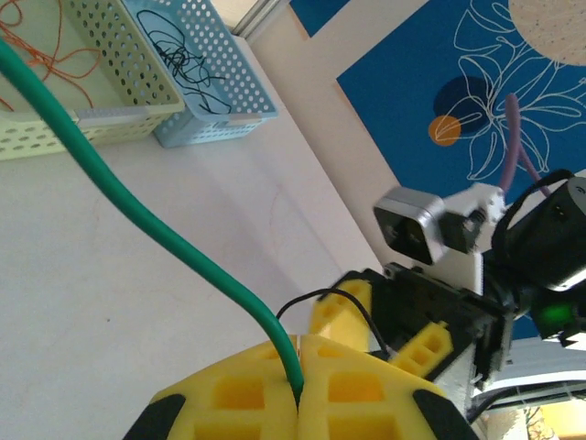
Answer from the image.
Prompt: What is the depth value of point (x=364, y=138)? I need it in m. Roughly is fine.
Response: 0.81 m

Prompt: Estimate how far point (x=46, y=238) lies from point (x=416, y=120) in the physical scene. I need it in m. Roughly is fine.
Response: 0.68 m

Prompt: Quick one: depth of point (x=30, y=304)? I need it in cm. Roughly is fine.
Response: 29 cm

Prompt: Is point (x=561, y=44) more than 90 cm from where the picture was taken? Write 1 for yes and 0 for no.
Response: 0

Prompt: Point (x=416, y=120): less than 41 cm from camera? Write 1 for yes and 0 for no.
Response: 0

